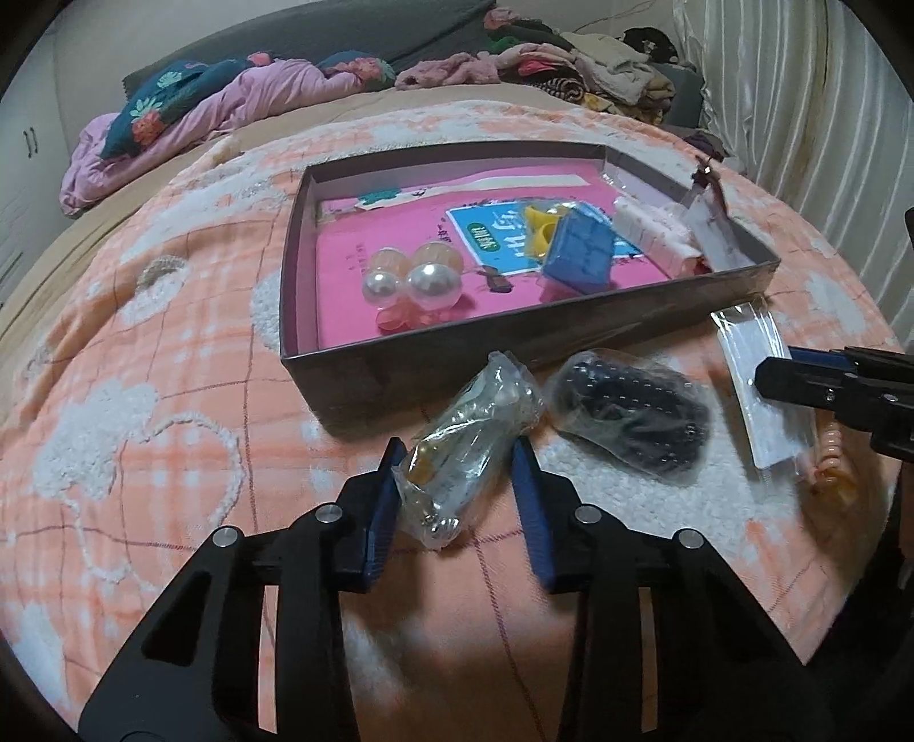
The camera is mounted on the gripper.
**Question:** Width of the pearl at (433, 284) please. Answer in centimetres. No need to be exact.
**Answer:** about 2 centimetres

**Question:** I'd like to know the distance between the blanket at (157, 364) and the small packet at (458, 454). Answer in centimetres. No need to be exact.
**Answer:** about 19 centimetres

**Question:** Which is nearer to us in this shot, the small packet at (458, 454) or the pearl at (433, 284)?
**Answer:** the small packet

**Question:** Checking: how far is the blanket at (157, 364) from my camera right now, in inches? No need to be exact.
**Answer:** about 6 inches

